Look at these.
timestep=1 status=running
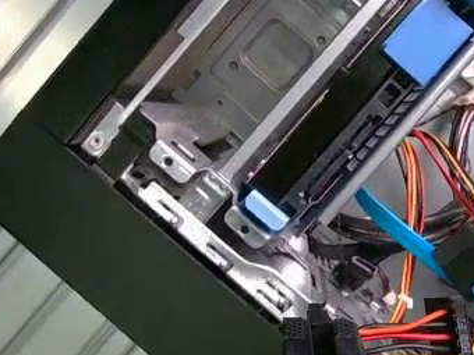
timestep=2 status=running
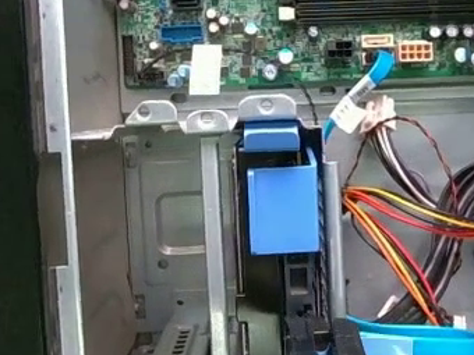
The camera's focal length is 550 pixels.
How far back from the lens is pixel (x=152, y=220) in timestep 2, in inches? 12.9 in
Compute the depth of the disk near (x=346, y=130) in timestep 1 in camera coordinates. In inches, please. 7.6 in
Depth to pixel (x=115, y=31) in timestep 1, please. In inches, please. 7.0 in
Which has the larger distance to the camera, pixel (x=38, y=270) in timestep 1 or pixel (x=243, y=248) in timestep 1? pixel (x=38, y=270) in timestep 1
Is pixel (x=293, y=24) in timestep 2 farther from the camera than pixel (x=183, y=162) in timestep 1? yep
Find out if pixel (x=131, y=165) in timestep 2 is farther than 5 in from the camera yep
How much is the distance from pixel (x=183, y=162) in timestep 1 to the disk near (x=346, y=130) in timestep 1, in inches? 2.3 in
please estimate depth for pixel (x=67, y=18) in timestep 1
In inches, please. 14.1 in
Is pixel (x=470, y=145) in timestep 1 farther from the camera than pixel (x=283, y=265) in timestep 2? yep
